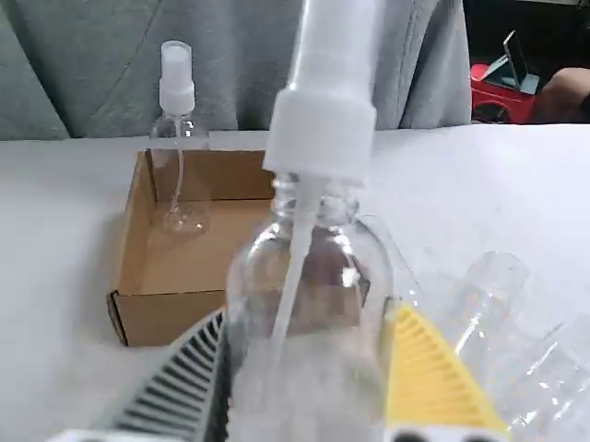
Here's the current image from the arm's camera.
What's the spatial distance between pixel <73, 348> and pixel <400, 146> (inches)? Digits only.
15.2
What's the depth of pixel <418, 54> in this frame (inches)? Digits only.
18.3
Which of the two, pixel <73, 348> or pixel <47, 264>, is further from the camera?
pixel <47, 264>
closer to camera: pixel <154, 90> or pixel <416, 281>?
pixel <416, 281>
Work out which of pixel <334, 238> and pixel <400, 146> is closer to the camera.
pixel <334, 238>
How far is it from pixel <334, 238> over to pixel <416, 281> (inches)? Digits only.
9.2
